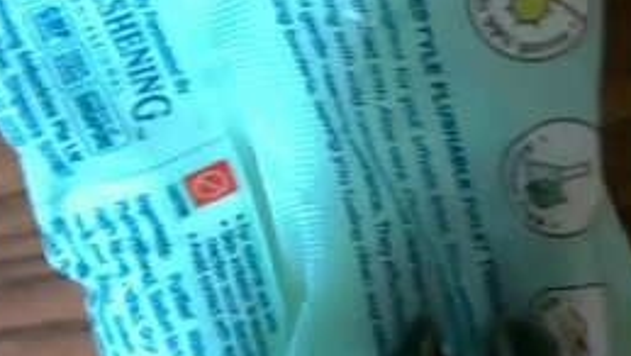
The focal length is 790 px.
(1) How far away does the point at x=512, y=335 sit from the point where this was shot? No need to be exact. Reply in plain English.
Solution: Looking through the camera, the point at x=512, y=335 is about 3 in away.
(2) Could you estimate how far the point at x=242, y=130 is from the camera? No need to be exact. Reply in plain English.
Solution: The camera sees the point at x=242, y=130 at a depth of 4 in.
(3) Estimate the camera's range to the point at x=118, y=110. No need to be exact. Reply in plain English.
Solution: As far as I can tell, the point at x=118, y=110 is 4 in from the camera.
(4) What's the depth to the point at x=622, y=198? No need to be exact. Reply in plain English.
Solution: The point at x=622, y=198 sits 4 in from the camera.
(5) What depth would a depth sensor at the camera report for the point at x=179, y=242? No need to be exact. Reply in plain English.
Solution: The point at x=179, y=242 lies at roughly 4 in from the camera.
(6) Along the viewing direction, how far away is the point at x=15, y=132? No need to be exact. Reply in plain English.
Solution: The point at x=15, y=132 is at a depth of 4 in.
